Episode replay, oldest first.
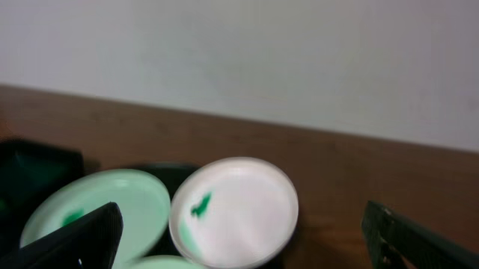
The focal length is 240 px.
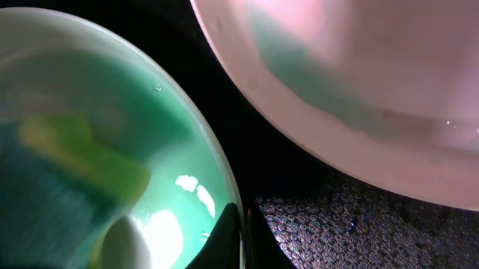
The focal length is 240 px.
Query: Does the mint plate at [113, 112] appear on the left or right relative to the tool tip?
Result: left
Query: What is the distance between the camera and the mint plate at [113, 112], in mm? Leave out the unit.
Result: 111
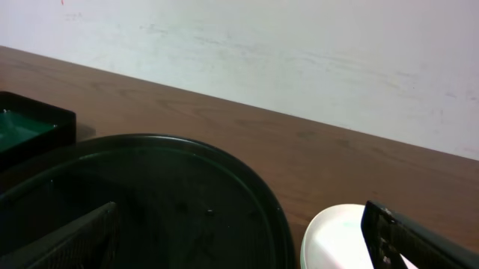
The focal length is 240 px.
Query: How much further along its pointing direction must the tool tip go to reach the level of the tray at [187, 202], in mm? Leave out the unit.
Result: 188
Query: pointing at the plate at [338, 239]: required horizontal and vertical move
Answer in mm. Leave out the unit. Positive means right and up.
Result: 125, -175
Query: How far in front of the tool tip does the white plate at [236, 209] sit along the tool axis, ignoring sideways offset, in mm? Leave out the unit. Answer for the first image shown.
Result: 216
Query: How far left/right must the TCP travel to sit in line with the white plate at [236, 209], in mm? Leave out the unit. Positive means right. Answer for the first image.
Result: -3
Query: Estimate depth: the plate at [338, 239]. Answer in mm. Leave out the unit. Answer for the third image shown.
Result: 302
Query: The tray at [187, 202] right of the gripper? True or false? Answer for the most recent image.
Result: false
